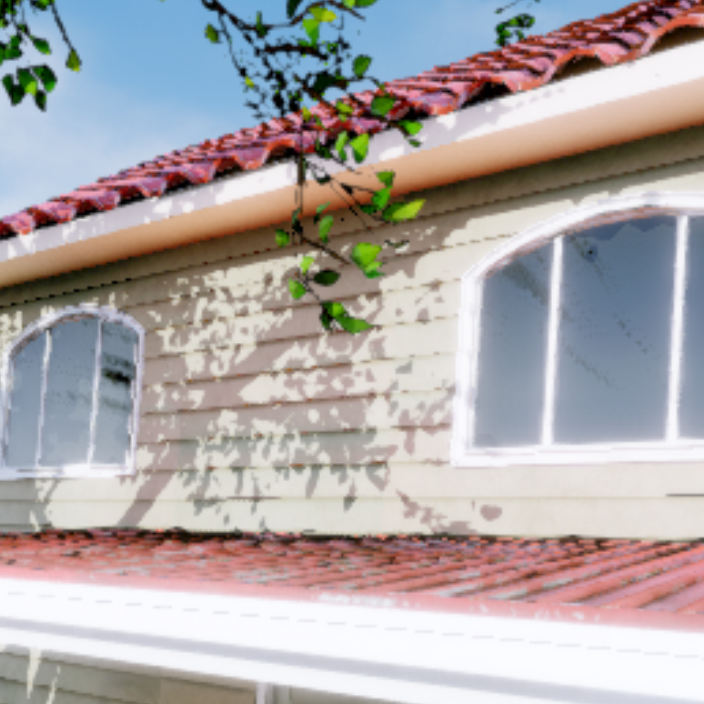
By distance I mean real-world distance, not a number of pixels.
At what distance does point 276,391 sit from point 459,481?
68.5 inches

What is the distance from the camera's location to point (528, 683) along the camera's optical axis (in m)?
2.28

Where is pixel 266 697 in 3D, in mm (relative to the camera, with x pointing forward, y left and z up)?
(6199, 646, -2601)

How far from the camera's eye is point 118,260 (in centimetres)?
826

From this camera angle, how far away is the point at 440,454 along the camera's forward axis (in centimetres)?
604

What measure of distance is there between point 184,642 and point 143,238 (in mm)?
5366

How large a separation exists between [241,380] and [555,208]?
265cm

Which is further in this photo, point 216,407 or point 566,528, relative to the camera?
point 216,407

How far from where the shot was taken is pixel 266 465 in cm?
677

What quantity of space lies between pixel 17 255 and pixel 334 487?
3996 mm

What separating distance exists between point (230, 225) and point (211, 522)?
2410 millimetres

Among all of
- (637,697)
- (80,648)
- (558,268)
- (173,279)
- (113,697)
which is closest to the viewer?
(637,697)

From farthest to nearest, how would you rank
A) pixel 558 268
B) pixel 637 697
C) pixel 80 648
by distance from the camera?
1. pixel 558 268
2. pixel 80 648
3. pixel 637 697

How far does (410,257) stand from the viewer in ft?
21.7

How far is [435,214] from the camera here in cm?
660

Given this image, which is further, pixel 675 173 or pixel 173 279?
pixel 173 279

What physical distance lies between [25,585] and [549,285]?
4.00m

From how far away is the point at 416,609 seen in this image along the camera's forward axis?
94.3 inches

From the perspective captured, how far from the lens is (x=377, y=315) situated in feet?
21.7

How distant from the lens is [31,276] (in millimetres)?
8778

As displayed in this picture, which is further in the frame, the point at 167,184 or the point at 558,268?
the point at 167,184

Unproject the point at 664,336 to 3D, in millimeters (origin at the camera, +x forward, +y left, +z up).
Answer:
(5576, -1845, 32)

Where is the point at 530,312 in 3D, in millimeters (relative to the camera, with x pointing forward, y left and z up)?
(6067, -1147, 201)
